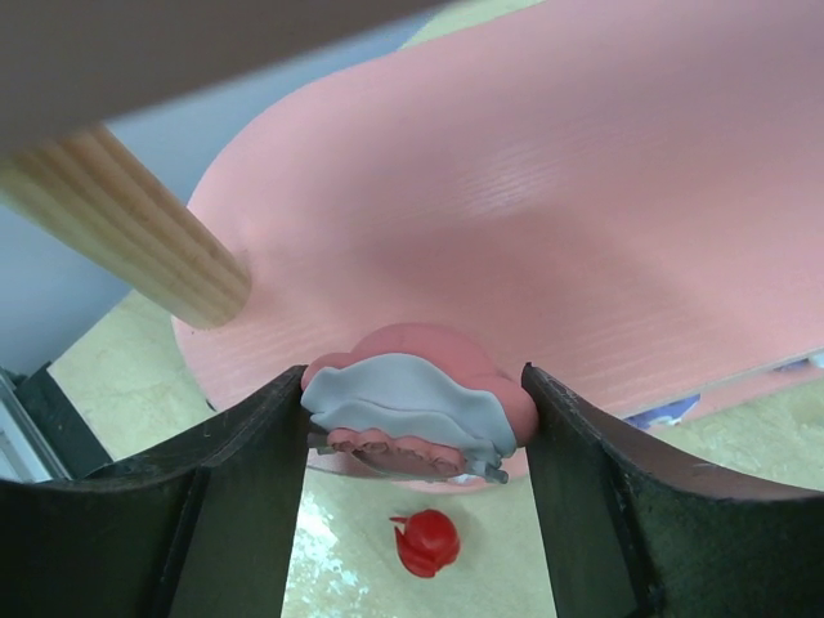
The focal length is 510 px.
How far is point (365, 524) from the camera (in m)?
0.336
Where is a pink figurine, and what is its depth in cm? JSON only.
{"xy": [416, 402], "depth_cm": 11.4}
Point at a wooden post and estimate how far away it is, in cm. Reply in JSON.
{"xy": [79, 186], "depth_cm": 11.5}
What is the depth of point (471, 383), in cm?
11.4
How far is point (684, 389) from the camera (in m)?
0.155
